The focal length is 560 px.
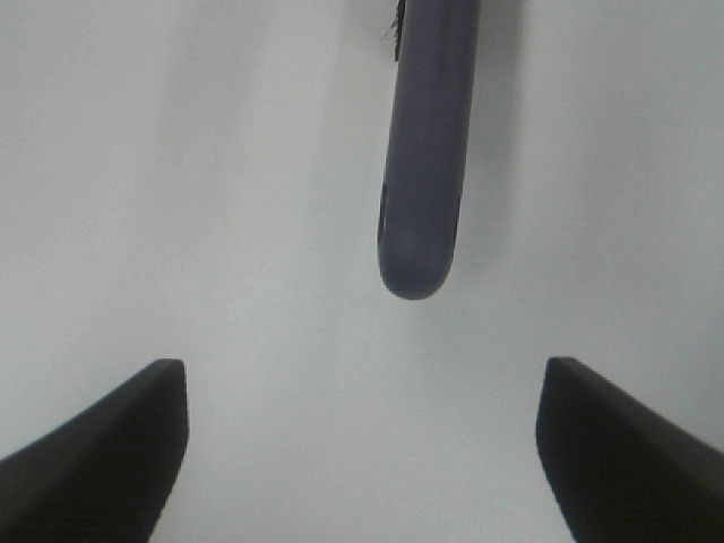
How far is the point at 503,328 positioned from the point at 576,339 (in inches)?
1.58

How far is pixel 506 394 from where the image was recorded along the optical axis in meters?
0.32

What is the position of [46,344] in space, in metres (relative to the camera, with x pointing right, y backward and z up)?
(-0.189, -0.342, -0.055)

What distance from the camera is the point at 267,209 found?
335mm

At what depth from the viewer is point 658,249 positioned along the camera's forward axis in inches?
12.53

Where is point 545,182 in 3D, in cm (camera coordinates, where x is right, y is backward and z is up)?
(10.5, -32.4, 4.0)

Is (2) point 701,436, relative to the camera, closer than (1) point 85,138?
Yes

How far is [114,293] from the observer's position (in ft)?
1.12

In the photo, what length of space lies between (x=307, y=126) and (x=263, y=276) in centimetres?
9.3

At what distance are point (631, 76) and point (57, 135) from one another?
33.9 centimetres

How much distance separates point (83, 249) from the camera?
34.3 centimetres

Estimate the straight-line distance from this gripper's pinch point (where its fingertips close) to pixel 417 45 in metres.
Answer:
0.14

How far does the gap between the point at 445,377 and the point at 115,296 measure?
0.20 metres

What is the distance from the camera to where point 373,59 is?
0.33 m

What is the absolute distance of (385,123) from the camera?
33.2cm

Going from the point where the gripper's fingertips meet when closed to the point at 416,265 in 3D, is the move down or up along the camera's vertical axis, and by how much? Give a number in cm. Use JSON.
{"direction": "up", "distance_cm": 2.7}

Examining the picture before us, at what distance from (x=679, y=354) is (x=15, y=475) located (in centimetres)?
32.7

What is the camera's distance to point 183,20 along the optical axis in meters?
0.34

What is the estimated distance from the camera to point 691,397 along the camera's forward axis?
0.31 meters

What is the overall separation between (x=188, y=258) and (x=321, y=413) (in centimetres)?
12.1

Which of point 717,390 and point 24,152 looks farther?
point 24,152

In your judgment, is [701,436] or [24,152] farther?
[24,152]

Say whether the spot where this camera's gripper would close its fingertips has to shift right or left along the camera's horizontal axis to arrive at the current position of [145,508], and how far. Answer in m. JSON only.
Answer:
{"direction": "left", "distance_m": 0.038}

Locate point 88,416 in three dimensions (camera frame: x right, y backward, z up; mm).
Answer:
(-44, -92, -26)

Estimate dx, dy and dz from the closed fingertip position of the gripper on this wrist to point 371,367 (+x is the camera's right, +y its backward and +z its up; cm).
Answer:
(0.5, -20.7, -3.5)
